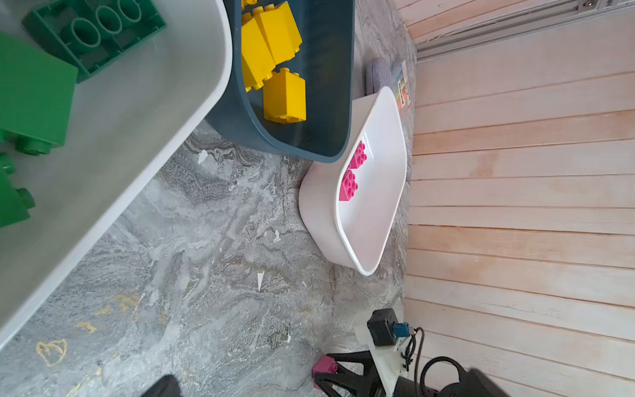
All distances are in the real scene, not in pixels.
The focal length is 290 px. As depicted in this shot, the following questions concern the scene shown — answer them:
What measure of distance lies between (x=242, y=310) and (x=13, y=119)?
214 mm

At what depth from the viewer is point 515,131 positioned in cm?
69.5

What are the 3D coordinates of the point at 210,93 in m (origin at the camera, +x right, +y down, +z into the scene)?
(-0.065, -0.058, 0.179)

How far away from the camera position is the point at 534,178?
2.188ft

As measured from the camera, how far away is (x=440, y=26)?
0.74 metres

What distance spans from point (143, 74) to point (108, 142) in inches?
2.08

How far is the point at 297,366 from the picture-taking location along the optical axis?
35.5 centimetres

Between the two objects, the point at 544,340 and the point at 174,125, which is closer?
the point at 174,125

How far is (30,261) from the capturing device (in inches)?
4.86

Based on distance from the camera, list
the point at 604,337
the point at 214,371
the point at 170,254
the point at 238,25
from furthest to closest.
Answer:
1. the point at 604,337
2. the point at 214,371
3. the point at 170,254
4. the point at 238,25

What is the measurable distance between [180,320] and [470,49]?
2.833ft

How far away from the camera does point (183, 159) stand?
0.766 feet

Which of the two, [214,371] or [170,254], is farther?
[214,371]

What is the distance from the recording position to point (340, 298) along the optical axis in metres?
0.45

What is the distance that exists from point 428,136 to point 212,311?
73.4 centimetres

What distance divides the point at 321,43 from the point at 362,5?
21.4 cm

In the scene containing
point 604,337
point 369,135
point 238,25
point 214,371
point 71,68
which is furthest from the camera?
point 604,337

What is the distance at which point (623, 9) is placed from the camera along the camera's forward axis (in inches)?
23.93

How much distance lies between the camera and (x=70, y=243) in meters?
0.12

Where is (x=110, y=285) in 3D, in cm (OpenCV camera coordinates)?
(-13.9, 5.5, 18.8)

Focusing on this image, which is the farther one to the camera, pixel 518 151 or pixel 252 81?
pixel 518 151

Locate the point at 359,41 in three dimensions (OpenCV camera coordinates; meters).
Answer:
(0.070, -0.240, 0.495)

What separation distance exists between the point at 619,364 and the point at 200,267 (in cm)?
83.8
